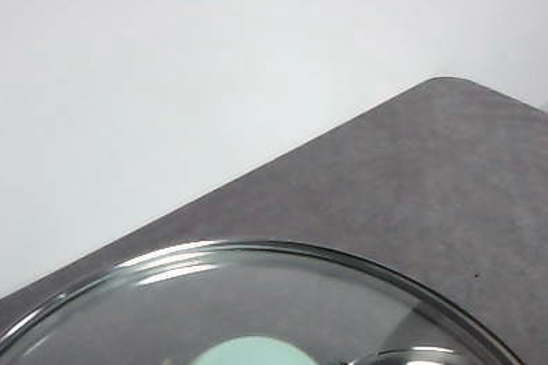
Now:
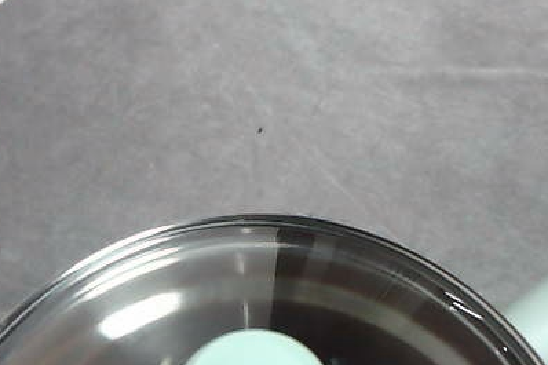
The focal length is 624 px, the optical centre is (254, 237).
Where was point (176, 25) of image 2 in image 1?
[433, 183]
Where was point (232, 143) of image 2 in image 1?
[453, 279]
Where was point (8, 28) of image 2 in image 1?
[320, 156]
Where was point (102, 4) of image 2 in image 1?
[384, 154]
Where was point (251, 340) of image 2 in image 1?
moved
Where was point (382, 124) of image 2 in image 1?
out of view
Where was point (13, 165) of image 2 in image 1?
hidden
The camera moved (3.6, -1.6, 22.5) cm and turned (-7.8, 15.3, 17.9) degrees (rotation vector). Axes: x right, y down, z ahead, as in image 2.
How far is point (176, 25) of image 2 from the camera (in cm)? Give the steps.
Match in image 1: (433, 183)
Lens distortion: small
With the camera's turn undone = (433, 183) rotated by (7.8, -15.3, -17.9) degrees = (228, 73)
Disparity in x = 228 - 176 = 52 px
Pixels from centre = 228 - 254 = -26 px
Depth = (focal length * move right - pixels from centre * move ahead) / disparity = (624 * 3.6 - (-26) * 22.5) / 52 = (2246.4 - (-585)) / 52 = 2831.4 / 52 = 54.5 cm
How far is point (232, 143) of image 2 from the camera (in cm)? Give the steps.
Match in image 1: (453, 279)
Lens distortion: small
With the camera's turn undone = (453, 279) rotated by (7.8, -15.3, -17.9) degrees = (273, 159)
Disparity in x = 273 - 232 = 41 px
Pixels from centre = 273 - 254 = 19 px
Depth = (focal length * move right - pixels from centre * move ahead) / disparity = (624 * 3.6 - 19 * 22.5) / 41 = (2246.4 - 427.5) / 41 = 1818.9 / 41 = 44.4 cm
